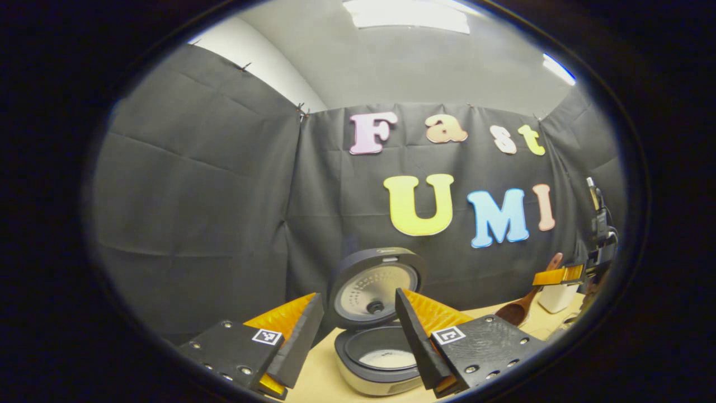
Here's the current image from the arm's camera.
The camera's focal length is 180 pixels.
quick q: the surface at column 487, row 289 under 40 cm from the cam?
no

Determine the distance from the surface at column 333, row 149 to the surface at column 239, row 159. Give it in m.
approximately 0.550 m

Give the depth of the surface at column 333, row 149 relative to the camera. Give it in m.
approximately 1.023 m

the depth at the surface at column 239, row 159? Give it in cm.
approximately 66.0 cm

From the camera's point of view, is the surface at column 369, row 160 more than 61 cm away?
yes

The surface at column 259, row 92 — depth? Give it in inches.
approximately 28.9 in

